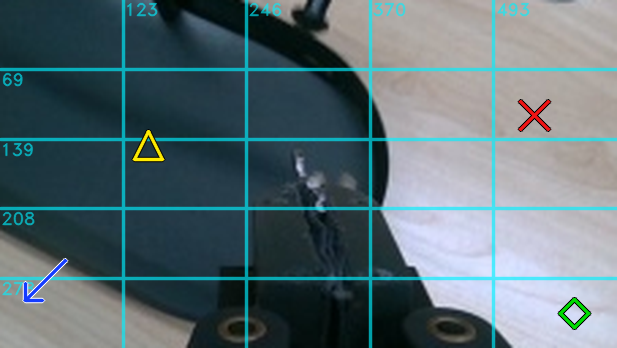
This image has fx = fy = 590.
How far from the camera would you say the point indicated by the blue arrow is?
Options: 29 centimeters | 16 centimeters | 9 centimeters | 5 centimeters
29 centimeters
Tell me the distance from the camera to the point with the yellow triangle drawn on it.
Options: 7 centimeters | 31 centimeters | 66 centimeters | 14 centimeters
31 centimeters
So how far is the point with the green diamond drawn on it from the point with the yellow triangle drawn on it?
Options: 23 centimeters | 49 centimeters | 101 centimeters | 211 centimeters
23 centimeters
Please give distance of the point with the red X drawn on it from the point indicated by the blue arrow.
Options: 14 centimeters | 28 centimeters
28 centimeters
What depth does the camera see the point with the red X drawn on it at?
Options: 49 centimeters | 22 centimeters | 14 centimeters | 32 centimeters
32 centimeters
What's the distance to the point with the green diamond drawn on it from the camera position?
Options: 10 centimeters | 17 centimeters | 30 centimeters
30 centimeters
